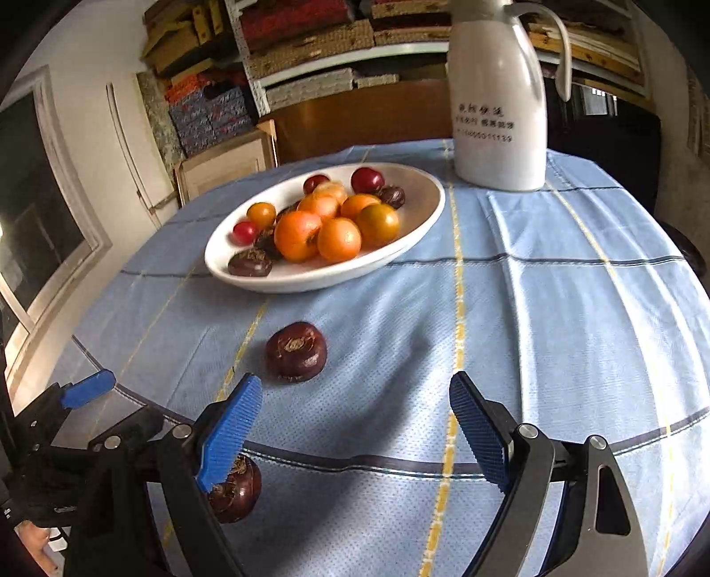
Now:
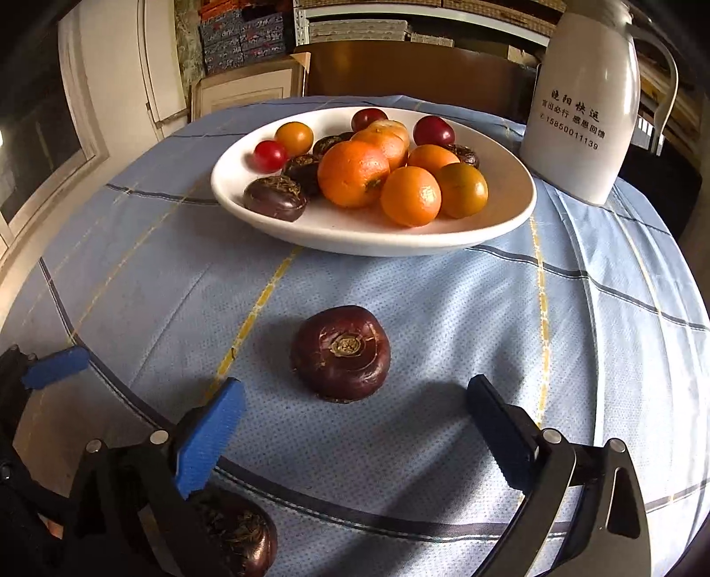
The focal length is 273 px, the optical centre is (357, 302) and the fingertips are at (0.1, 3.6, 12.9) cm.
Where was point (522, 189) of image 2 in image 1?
[431, 206]
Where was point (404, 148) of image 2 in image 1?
[336, 203]
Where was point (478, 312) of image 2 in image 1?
[398, 309]
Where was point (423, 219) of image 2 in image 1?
[349, 254]
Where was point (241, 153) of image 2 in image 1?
[224, 234]
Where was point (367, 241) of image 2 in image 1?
[310, 278]
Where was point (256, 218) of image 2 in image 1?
[237, 279]
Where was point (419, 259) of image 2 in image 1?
[353, 283]
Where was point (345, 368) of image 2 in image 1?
[295, 357]
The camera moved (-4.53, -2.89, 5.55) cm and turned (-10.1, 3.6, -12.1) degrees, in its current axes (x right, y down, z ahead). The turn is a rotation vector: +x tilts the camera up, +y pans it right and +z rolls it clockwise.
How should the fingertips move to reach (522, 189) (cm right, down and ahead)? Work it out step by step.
Match in image 1: (431, 206)
Lens distortion: too large to triangulate
Estimated depth: about 16.2 cm
Right of the camera: about 12.1 cm
Down from the camera: about -8.3 cm
From the fingertips = (right, down, depth) - fingertips = (12.1, -8.3, 16.2) - (0.1, 3.6, 12.9) = (12.0, -11.9, 3.3) cm
Between the fingers? no
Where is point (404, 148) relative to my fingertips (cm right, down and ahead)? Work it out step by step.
Match in image 1: (336, 203)
Lens distortion: too large to triangulate
Estimated depth: about 17.8 cm
Right of the camera: about 3.5 cm
Down from the camera: about -11.4 cm
From the fingertips = (right, down, depth) - fingertips = (3.5, -11.4, 17.8) - (0.1, 3.6, 12.9) = (3.4, -15.0, 4.9) cm
Between the fingers? no
